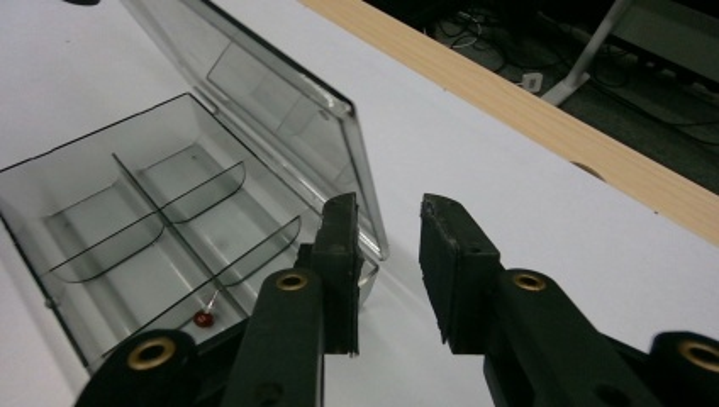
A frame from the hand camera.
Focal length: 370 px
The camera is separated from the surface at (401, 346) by 0.211 m.
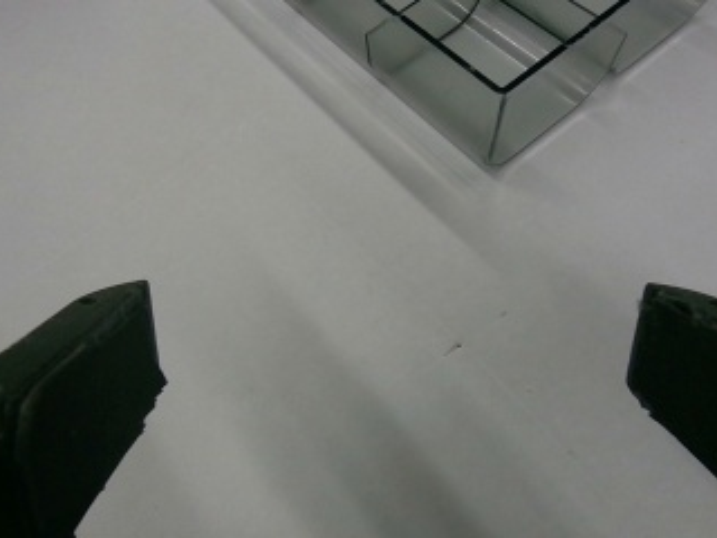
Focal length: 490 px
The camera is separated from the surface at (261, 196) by 0.182 m.
